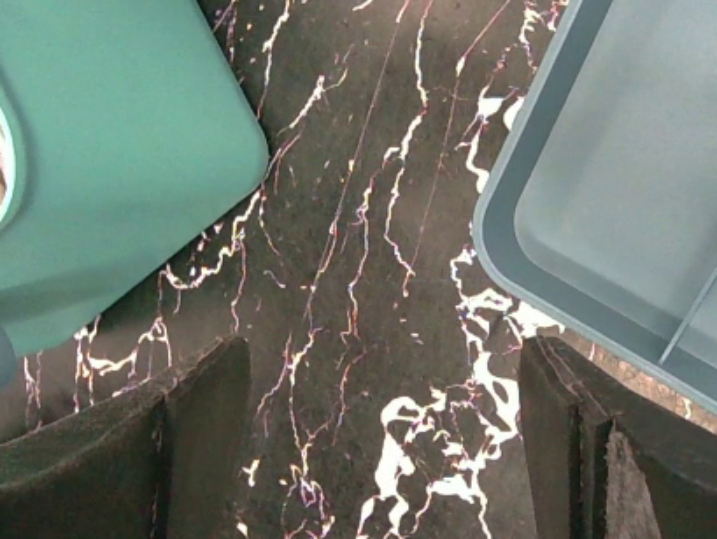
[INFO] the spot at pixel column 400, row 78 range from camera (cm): 27.5
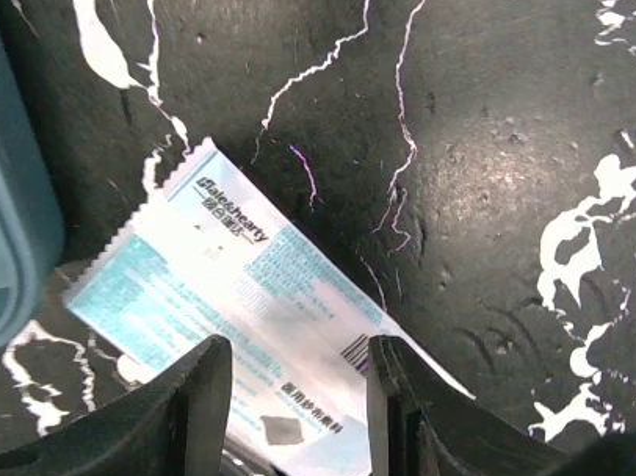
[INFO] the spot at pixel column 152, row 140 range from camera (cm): 15.0
